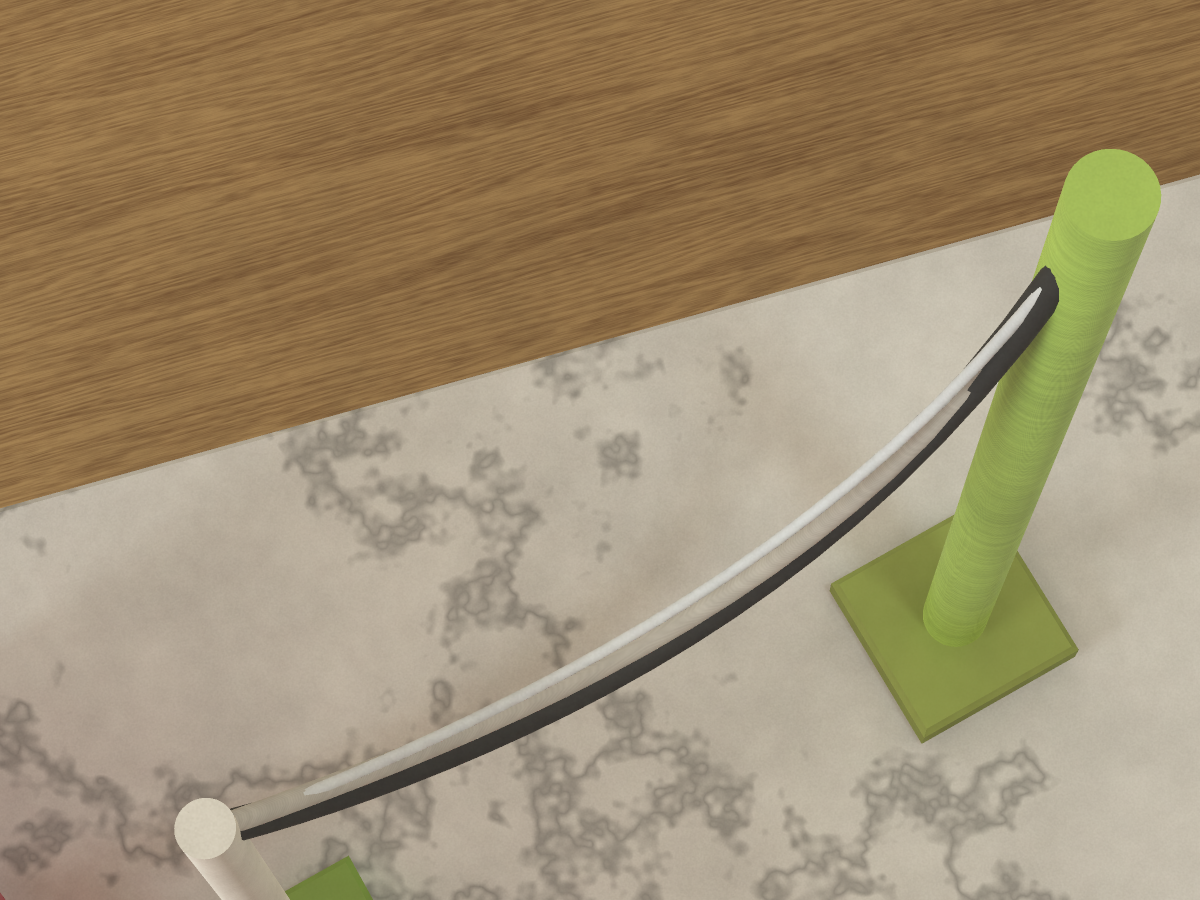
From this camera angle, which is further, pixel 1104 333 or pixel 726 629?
pixel 726 629

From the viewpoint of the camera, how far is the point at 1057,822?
1198 millimetres

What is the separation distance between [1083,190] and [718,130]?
1334 millimetres

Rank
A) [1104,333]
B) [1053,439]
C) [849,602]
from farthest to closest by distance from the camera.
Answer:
[849,602] → [1053,439] → [1104,333]

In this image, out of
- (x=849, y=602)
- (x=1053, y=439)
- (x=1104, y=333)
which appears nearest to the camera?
(x=1104, y=333)

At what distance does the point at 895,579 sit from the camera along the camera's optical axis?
3.958 feet

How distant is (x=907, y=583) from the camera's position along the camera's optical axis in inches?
47.48

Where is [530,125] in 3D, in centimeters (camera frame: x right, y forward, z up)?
(-4.2, 212.5, 19.6)

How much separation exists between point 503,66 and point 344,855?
1.01m

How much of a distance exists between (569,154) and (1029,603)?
0.96m

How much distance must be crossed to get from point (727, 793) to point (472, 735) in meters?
0.27

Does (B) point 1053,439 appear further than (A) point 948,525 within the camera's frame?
No

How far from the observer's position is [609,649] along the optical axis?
947 millimetres

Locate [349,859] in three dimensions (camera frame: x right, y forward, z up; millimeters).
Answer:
(-84, 1185, -138)

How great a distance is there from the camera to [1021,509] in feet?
3.36

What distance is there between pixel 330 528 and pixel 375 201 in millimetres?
902

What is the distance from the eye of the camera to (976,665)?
1198 mm

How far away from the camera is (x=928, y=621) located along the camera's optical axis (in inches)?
46.91

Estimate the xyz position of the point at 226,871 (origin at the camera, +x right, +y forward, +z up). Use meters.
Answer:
(-0.096, 0.906, -0.108)

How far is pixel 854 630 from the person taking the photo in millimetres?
1213

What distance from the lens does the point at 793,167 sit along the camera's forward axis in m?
2.12

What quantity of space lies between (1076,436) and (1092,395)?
16 mm

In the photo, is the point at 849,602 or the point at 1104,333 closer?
the point at 1104,333
